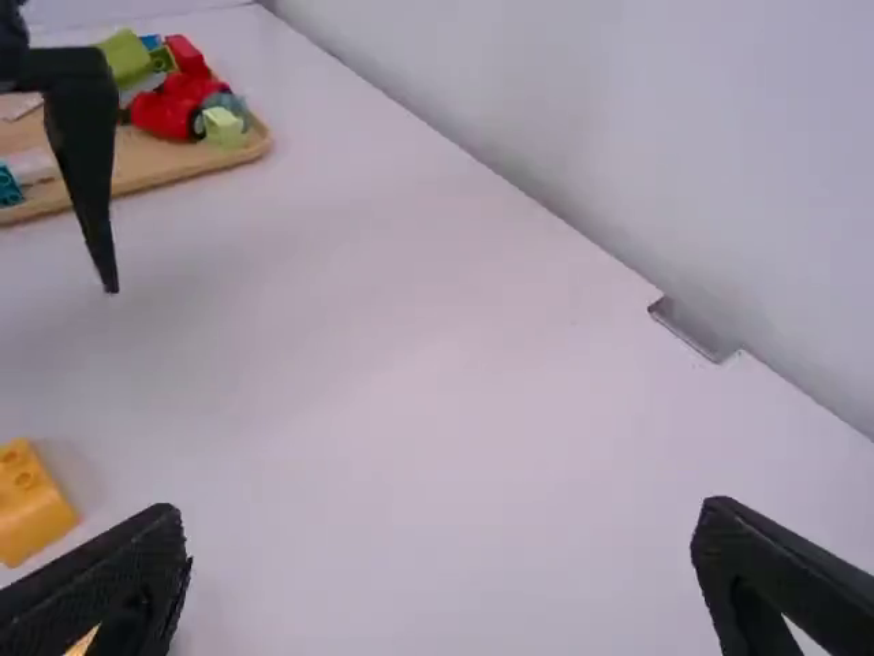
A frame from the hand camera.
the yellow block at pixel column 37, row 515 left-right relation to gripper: left
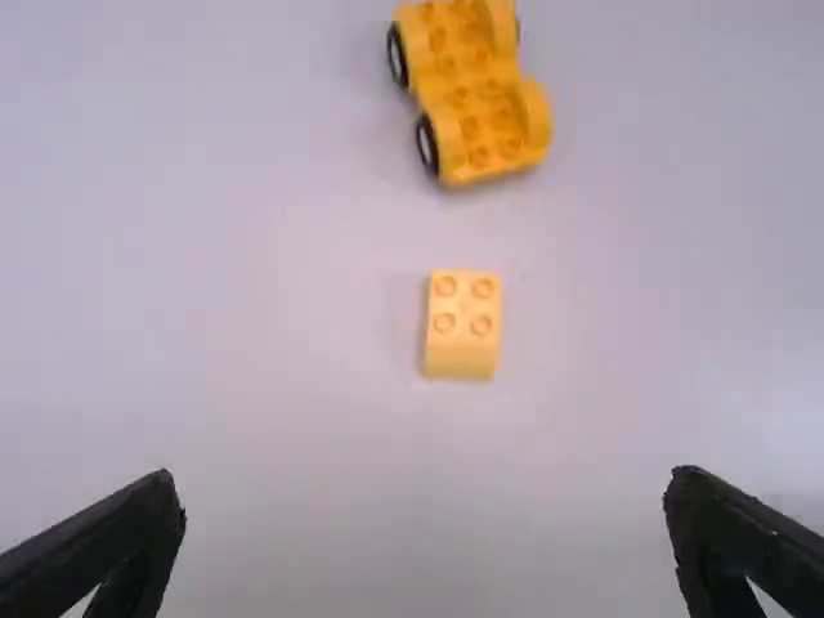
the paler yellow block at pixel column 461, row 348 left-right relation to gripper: right
